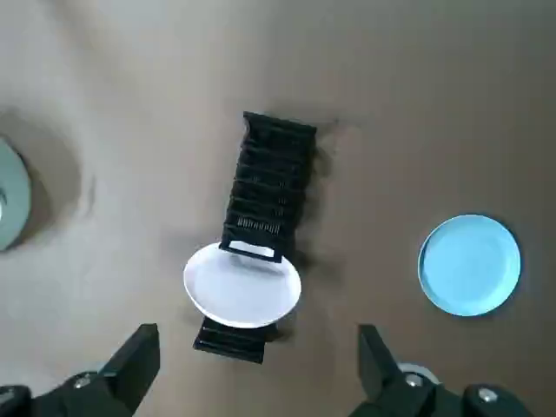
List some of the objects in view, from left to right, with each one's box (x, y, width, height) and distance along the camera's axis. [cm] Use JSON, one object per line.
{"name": "pale green round object", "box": [0, 136, 31, 115], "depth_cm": 56.0}
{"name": "white plate", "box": [183, 243, 118, 85], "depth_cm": 53.2}
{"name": "black dish rack", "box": [194, 112, 123, 251], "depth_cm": 57.7}
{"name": "light blue plate", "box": [418, 215, 102, 101], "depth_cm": 61.3}

